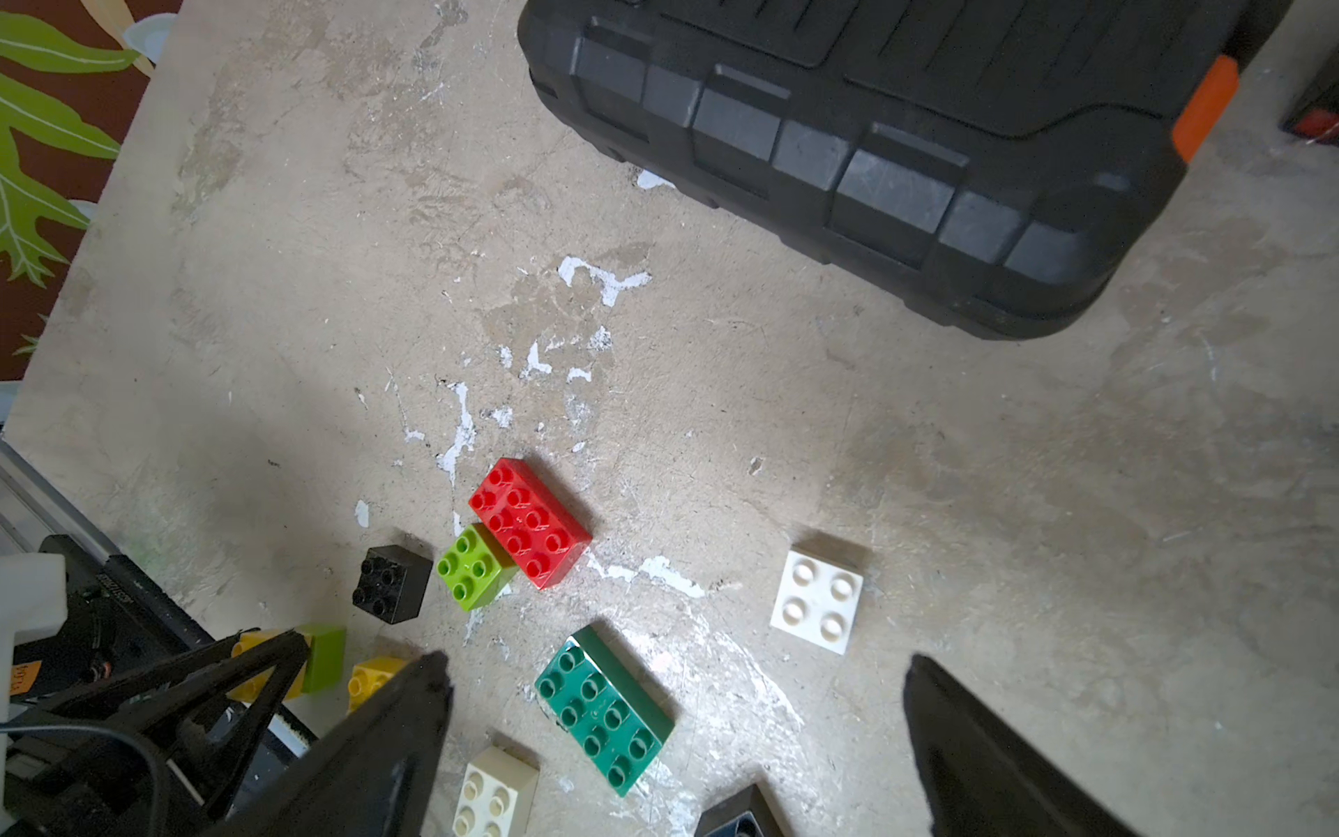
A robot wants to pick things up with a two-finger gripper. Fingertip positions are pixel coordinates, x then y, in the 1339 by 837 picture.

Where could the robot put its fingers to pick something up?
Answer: [[568, 760], [659, 650]]

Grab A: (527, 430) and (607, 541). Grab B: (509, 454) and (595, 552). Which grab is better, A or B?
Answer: B

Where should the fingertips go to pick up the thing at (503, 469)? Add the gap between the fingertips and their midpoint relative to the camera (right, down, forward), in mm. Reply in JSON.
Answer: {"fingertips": [[494, 460], [581, 587]], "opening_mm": 87, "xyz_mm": [-73, 54, 262]}

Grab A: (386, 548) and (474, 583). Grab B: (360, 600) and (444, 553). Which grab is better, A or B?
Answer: B

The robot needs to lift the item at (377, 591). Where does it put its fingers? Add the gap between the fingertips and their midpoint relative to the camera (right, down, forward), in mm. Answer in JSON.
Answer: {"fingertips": [[355, 564], [447, 612]], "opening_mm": 76, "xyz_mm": [-161, 96, 283]}

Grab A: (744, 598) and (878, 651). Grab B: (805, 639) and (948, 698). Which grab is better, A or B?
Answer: A

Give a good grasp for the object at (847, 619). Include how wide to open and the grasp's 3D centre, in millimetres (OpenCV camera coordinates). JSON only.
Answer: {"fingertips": [[759, 572], [877, 617]], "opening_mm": 53, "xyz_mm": [69, 76, 216]}

